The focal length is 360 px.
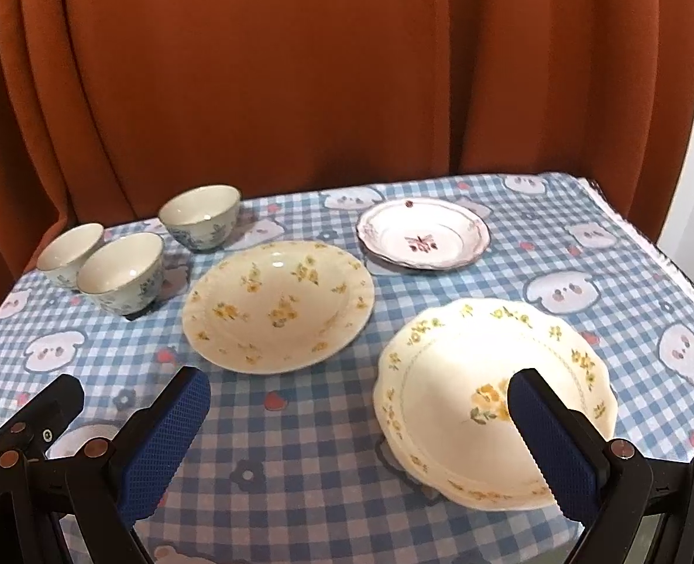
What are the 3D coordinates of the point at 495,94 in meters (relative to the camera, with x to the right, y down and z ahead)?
(0.263, -0.331, 0.537)

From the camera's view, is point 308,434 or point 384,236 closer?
point 308,434

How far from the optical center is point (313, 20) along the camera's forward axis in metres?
0.42

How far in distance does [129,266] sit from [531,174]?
74.6 centimetres

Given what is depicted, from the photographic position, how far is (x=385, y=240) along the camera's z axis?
48.7 centimetres

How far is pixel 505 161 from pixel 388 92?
27.9 centimetres

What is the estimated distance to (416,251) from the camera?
465 millimetres

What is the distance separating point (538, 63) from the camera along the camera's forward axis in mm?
498

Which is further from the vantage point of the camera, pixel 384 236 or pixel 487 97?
pixel 487 97

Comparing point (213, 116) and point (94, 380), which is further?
point (213, 116)

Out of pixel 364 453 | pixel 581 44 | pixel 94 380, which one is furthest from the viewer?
pixel 581 44

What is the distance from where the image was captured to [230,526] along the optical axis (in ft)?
0.71

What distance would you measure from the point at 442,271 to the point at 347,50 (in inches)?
14.08

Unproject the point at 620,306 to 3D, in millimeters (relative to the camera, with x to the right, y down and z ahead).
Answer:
(348, 35, 362)

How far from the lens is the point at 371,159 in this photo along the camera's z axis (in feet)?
1.96

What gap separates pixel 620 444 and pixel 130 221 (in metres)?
0.74

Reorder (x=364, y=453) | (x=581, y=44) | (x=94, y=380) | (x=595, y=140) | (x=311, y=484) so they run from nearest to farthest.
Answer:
1. (x=311, y=484)
2. (x=364, y=453)
3. (x=94, y=380)
4. (x=581, y=44)
5. (x=595, y=140)

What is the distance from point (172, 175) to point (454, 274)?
0.49m

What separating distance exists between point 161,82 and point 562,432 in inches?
24.34

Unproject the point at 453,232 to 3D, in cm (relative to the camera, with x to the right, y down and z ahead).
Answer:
(15.1, -7.0, 49.3)

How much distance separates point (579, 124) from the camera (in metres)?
0.59

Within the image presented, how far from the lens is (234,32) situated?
0.42m

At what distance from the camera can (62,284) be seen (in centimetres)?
40.2
